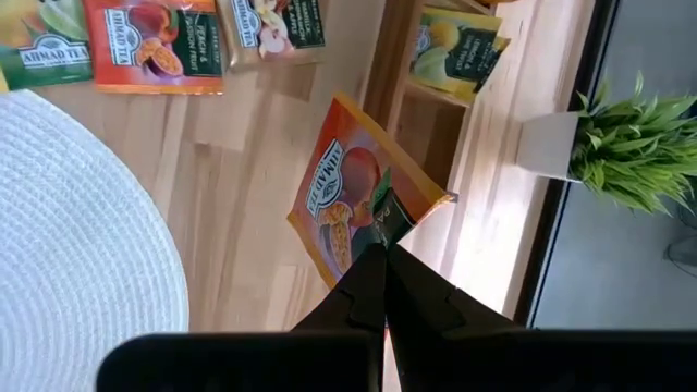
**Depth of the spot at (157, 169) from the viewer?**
Looks like 9.6 in.

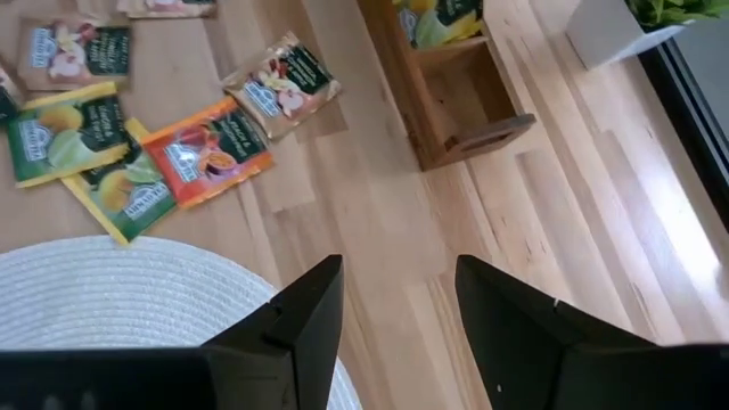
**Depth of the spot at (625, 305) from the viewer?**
Looks like 12.5 in.

